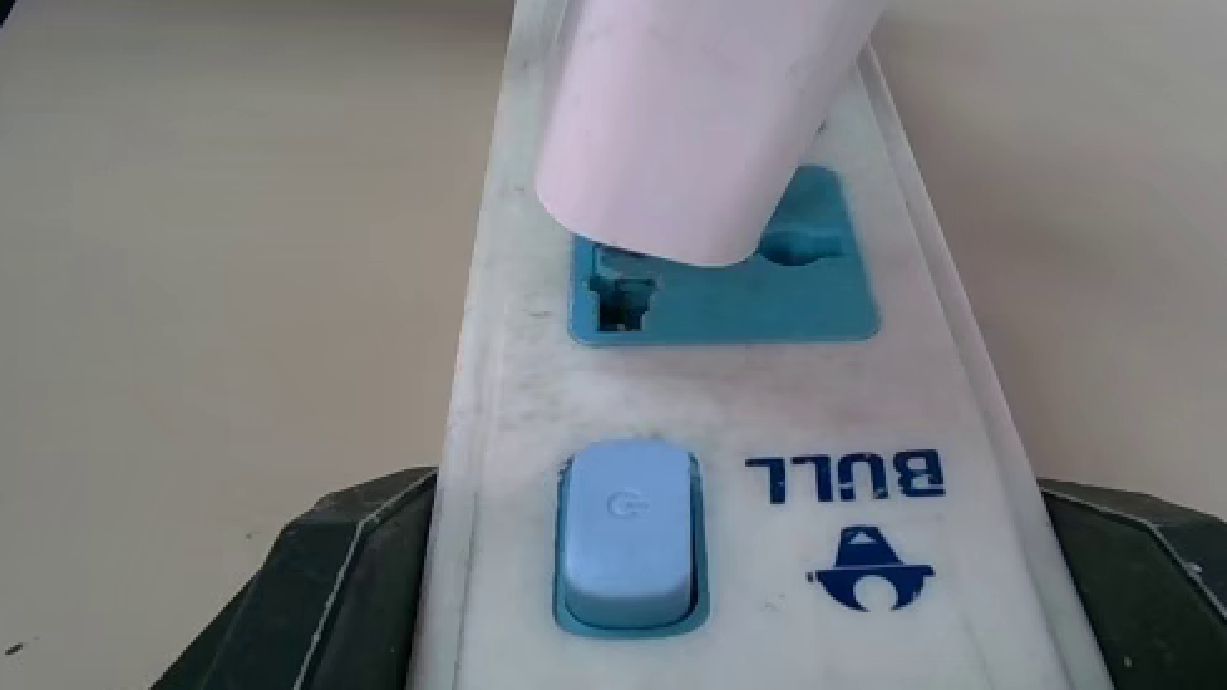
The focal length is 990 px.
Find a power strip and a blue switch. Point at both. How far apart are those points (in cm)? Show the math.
Power strip: pixel (741, 565), depth ≈ 8.2 cm
Blue switch: pixel (621, 538), depth ≈ 8.0 cm
Offset in the image plane ≈ 1.0 cm
Depth offset = 8.2 − 8.0 = 0.2 cm
Distance = √(offset in the image plane² + depth offset²) = √(1.0² + 0.2²) = 1.0 cm
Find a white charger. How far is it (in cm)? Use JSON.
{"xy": [728, 21], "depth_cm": 7.9}
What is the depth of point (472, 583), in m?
0.081
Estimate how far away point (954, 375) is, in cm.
9.7
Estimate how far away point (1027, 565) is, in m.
0.082
